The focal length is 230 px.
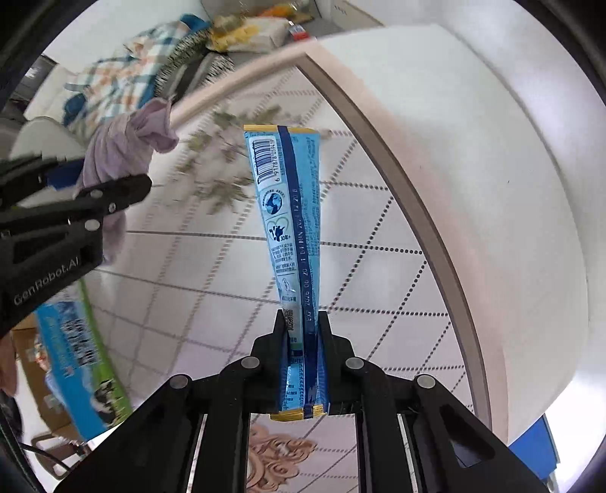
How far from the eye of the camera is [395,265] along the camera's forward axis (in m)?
0.17

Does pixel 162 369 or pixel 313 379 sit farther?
pixel 162 369

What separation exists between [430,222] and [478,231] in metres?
0.05

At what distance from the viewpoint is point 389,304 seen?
0.17 m

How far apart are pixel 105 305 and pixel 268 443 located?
0.802ft

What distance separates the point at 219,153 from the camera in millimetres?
194

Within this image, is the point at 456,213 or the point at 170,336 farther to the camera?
the point at 170,336

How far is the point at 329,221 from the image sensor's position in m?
0.18

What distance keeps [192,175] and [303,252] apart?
0.17 meters

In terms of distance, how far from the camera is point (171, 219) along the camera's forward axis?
0.650ft

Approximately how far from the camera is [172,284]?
19.5 cm

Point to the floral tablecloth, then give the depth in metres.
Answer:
(379,273), 0.172 metres

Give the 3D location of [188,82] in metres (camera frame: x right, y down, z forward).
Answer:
(-0.339, -0.530, 0.499)

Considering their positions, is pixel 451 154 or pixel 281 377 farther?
pixel 451 154

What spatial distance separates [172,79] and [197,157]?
0.57m

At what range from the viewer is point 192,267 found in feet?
0.63

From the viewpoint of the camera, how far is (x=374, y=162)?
0.579 ft

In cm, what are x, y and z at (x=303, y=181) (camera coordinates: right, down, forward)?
(0.1, -3.1, 9.1)
